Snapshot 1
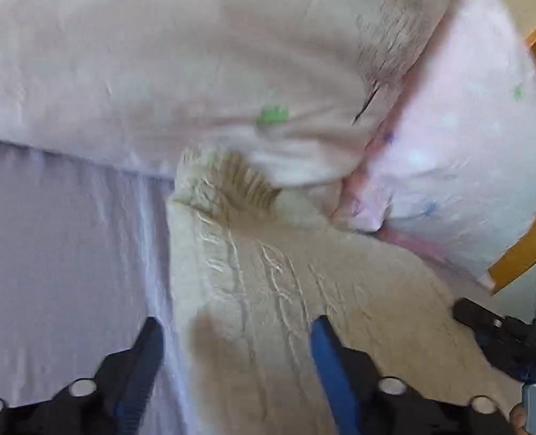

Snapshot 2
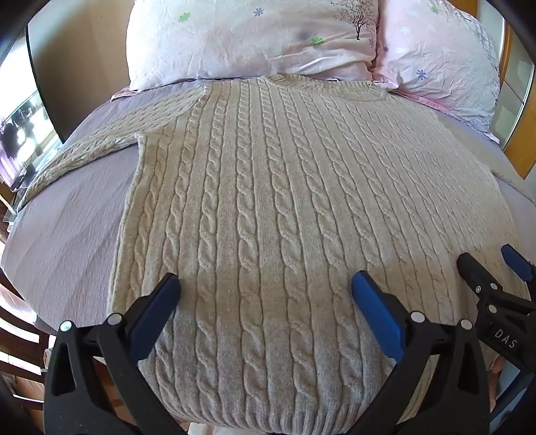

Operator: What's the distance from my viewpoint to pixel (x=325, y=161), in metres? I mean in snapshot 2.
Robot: approximately 0.164 m
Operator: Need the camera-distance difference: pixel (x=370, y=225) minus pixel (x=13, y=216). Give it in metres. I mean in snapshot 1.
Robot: approximately 0.188 m
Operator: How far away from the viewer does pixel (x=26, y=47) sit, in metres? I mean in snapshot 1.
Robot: approximately 0.123 m
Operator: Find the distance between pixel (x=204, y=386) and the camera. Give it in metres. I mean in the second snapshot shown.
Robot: approximately 0.074 m
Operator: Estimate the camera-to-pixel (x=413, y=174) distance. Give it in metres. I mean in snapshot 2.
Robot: approximately 0.161 m
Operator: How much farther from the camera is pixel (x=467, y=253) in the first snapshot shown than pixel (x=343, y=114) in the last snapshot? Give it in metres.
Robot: 0.213 m
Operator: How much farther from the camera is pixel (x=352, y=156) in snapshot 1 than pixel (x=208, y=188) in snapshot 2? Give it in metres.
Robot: 0.155 m
